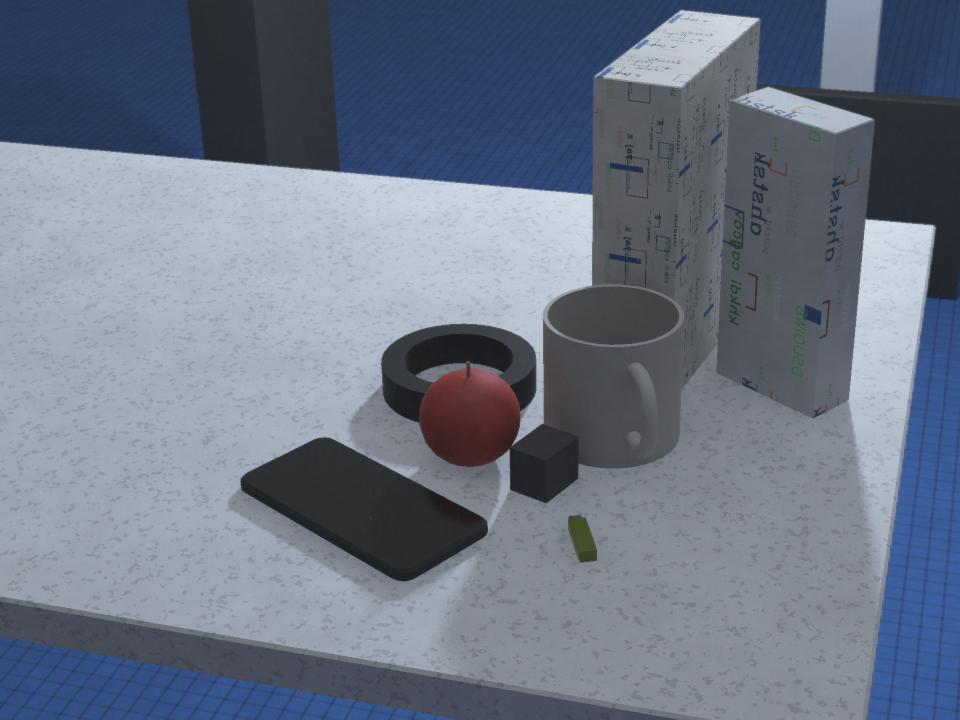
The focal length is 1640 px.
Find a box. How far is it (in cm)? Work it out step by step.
Location: (792, 247)
Edges: (775, 400), (803, 98)
Apparent size = √((803 − 775)² + (400 − 98)²) = 303 px
Real size ≈ 20.7 cm
Depth = focal length × real size ÷ apparent size = 1640 × 20.7 ÷ 303 = 112.0 cm
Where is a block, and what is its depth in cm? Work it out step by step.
Location: (543, 463)
Edges: (542, 501), (544, 424)
Apparent size = √((544 − 542)² + (501 − 424)²) = 77 px
Real size ≈ 5.1 cm
Depth = focal length × real size ÷ apparent size = 1640 × 5.1 ÷ 77 = 108.6 cm
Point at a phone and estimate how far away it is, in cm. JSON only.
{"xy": [365, 508], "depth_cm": 100.6}
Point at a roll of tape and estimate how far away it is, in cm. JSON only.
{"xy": [454, 350], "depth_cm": 118.3}
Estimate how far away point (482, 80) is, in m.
4.464
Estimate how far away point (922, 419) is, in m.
2.800
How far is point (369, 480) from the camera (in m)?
1.035
